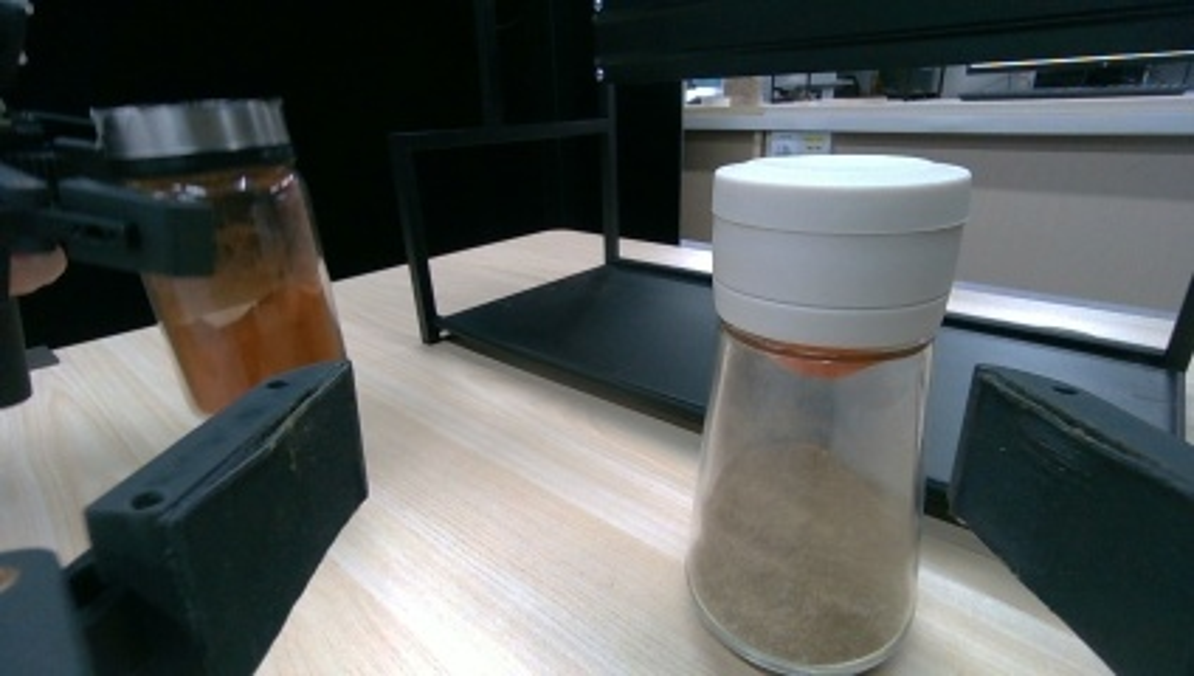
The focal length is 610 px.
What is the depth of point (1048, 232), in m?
1.358
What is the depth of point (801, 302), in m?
0.142
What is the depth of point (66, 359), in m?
0.420
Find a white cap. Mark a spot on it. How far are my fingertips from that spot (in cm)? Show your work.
Where the fingertips would meet: at (645, 374), depth ≈ 11.2 cm
White cap: at (834, 223), depth ≈ 13.3 cm
Forward = object depth − fingertip depth = 13.3 − 11.2 = 2.1 cm
Right of the fingertips ≈ 4.3 cm
Down from the fingertips ≈ -3.1 cm
Distance = √(forward² + right² + down²) = √(2.1² + 4.3² + (-3.1)²) = 5.7 cm
